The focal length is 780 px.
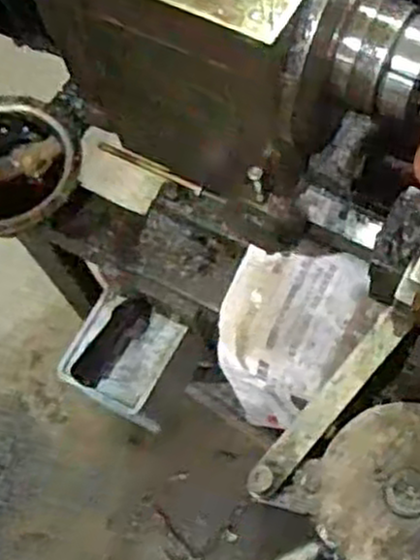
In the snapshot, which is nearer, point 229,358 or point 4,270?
point 229,358

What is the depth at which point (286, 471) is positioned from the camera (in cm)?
43.5

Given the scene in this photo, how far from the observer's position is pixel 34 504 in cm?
138.0

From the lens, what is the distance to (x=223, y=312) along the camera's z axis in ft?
2.213

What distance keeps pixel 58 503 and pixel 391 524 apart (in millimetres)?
1038

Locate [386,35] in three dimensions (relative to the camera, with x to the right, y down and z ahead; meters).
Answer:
(0.104, -0.144, 0.444)

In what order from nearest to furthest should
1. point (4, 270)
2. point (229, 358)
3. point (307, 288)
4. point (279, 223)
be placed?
point (279, 223) → point (307, 288) → point (229, 358) → point (4, 270)

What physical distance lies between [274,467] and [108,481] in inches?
37.48

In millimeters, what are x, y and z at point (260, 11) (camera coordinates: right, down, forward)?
(27, -142, 404)

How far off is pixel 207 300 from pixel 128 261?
8.6cm

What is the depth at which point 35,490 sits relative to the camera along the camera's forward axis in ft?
4.553

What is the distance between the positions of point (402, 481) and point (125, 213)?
40.2cm

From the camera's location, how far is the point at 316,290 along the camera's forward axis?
25.01 inches

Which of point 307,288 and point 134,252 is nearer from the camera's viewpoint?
point 307,288

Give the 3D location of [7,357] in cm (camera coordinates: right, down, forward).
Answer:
(-36.1, 13.8, 145.8)

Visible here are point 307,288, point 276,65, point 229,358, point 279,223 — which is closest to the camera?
point 276,65

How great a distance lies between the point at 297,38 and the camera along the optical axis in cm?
41.6

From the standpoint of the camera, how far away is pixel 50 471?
4.572ft

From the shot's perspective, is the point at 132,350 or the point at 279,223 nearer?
the point at 279,223

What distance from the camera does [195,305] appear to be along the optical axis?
2.247ft

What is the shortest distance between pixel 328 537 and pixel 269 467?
4.9 cm

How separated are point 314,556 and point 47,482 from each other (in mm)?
1038

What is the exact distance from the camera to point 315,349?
64.1 centimetres
